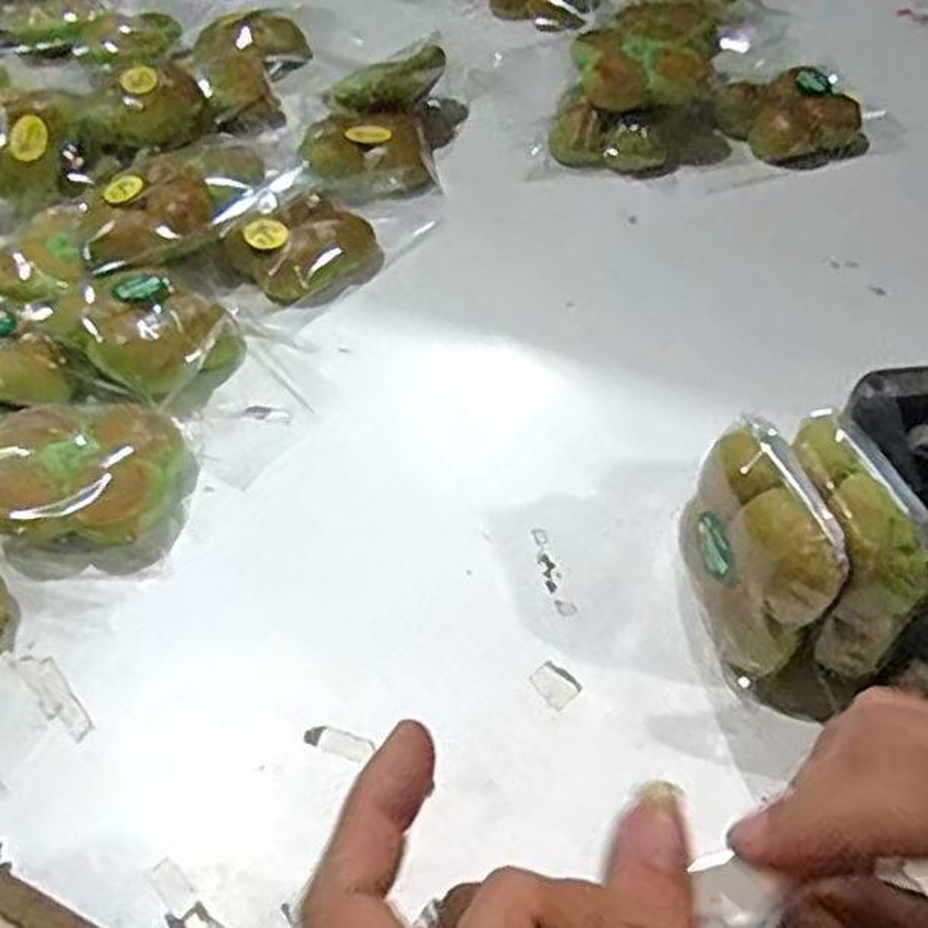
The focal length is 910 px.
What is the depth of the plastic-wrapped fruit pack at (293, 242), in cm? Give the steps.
Edge pixels: (241, 276), (369, 224)
True span: about 11.2 cm
Apparent span = sqrt((369 - 241)^2 + (276 - 224)^2) = 138 px
Distance = focal length * true span / apparent span = 910 * 11.2 / 138 = 73.9 cm
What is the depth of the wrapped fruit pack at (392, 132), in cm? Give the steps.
Edge pixels: (308, 170), (465, 106)
True span: about 15.3 cm
Apparent span = sqrt((465 - 308)^2 + (170 - 106)^2) = 170 px
Distance = focal length * true span / apparent span = 910 * 15.3 / 170 = 81.9 cm
